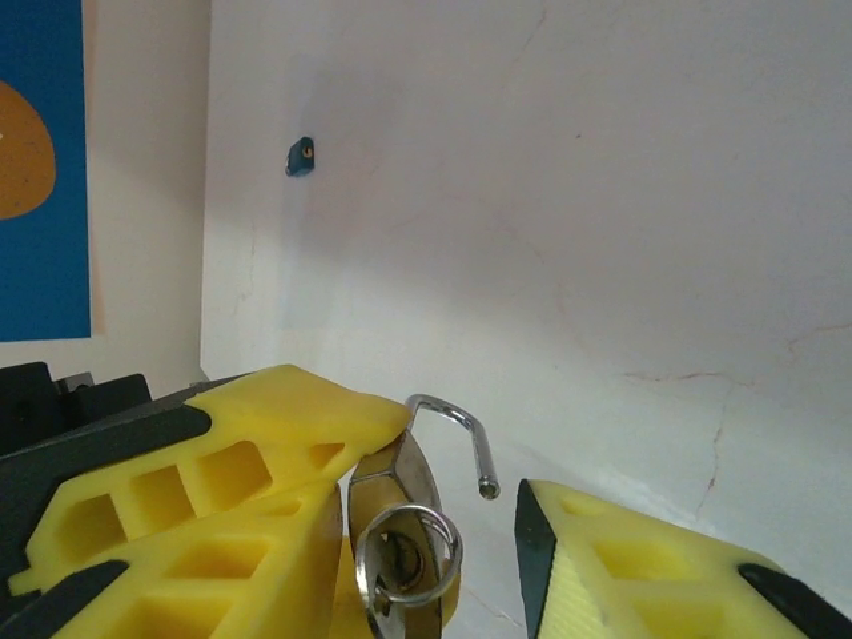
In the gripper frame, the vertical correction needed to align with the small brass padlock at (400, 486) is 9 millimeters up.
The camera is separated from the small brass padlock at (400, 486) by 86 millimeters.
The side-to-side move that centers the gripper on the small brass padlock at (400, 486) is 5 millimeters to the left.
